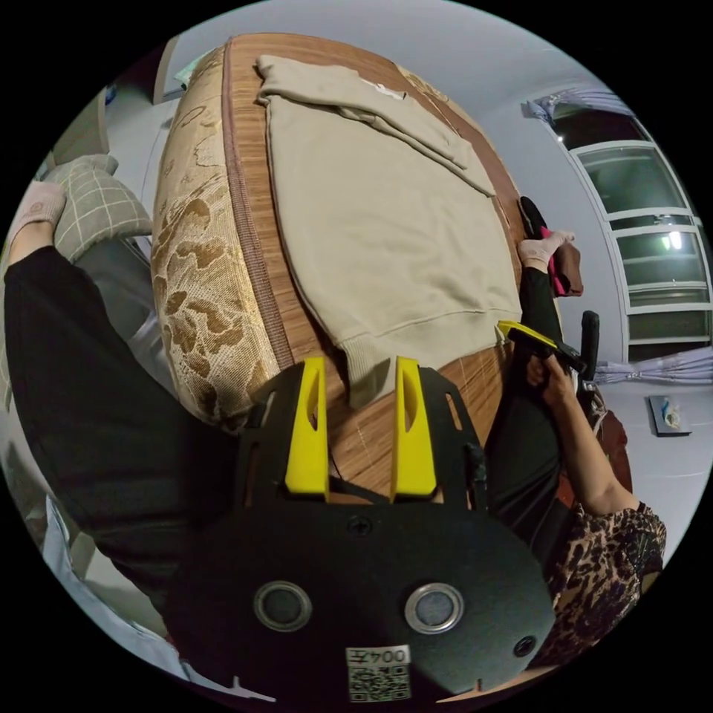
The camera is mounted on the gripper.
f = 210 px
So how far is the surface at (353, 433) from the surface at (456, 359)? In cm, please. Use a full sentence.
The direct distance between the surface at (353, 433) and the surface at (456, 359) works out to 19.2 centimeters.

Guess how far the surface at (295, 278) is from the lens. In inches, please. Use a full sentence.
Relative to the camera, the surface at (295, 278) sits at a depth of 6.6 inches.

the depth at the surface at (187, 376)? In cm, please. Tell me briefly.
The surface at (187, 376) sits 15.7 centimeters from the camera.

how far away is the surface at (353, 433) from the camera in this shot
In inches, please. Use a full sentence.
Relative to the camera, the surface at (353, 433) sits at a depth of 7.9 inches.

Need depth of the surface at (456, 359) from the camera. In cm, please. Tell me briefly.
The depth of the surface at (456, 359) is 29.6 centimeters.

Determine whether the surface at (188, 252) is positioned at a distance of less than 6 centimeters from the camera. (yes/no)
no

